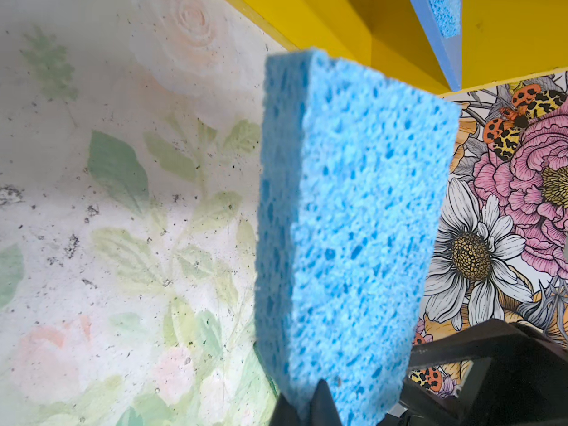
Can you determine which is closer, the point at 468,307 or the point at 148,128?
the point at 148,128

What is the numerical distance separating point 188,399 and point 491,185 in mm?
700

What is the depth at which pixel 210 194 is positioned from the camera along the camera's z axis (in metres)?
0.26

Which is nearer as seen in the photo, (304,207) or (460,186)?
(304,207)

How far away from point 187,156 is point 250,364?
0.19m

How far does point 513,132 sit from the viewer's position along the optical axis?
0.63 m

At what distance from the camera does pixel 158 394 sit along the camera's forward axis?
0.718 ft

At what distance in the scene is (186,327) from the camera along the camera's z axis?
237 mm

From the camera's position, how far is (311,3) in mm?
358

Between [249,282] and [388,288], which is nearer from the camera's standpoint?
[388,288]

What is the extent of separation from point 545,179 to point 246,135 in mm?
642

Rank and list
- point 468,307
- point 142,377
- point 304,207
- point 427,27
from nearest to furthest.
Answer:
1. point 304,207
2. point 142,377
3. point 427,27
4. point 468,307

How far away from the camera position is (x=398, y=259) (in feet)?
0.31

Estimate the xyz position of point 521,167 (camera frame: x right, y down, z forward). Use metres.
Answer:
(0.505, -0.091, 0.616)

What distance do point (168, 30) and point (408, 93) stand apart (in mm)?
211

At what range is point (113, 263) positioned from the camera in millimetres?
198

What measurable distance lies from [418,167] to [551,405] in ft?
0.43

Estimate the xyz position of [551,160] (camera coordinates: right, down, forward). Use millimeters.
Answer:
(544, -100, 585)

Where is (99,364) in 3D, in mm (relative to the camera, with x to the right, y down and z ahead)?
(-111, 86, 191)

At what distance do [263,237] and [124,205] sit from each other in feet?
0.52

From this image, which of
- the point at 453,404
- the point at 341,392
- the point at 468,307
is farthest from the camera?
the point at 468,307

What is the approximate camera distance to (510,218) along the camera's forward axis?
620 millimetres

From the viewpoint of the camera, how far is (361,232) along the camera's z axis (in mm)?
82
